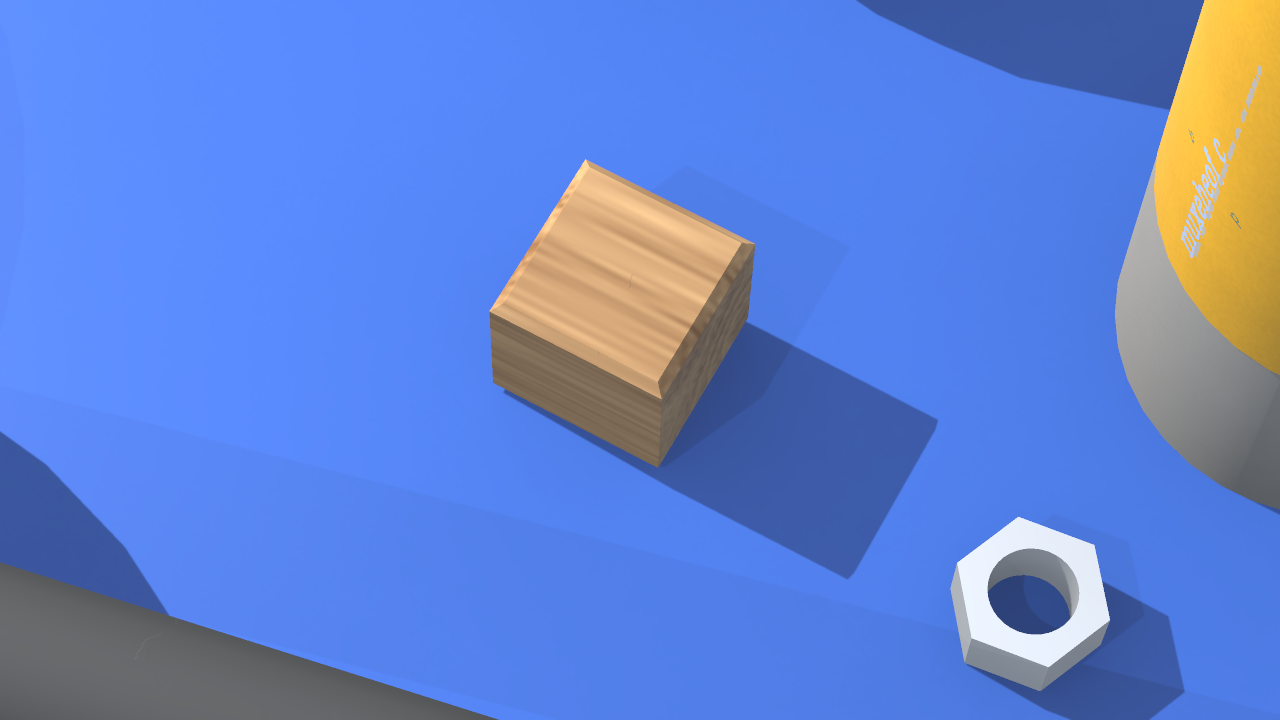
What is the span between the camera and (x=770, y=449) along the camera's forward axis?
519mm

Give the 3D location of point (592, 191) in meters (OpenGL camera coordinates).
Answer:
(-0.007, 0.023, -0.505)

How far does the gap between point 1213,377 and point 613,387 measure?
0.081 metres

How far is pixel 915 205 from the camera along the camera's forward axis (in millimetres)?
535

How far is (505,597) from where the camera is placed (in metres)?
0.509

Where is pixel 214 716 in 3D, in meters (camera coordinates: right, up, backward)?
(-0.044, -0.037, -0.381)

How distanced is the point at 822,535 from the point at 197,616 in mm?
88

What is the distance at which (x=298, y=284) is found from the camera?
52.9 cm

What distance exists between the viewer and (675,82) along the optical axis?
543mm

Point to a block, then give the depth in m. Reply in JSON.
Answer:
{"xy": [621, 312], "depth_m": 0.498}

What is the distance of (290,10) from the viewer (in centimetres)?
54.7

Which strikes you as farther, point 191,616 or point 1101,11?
point 1101,11

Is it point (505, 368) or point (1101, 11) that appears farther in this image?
point (1101, 11)

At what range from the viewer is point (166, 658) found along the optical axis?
0.386m

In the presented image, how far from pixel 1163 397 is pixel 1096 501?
0.018 metres

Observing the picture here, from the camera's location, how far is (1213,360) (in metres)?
0.491

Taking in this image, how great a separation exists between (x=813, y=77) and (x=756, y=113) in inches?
0.42
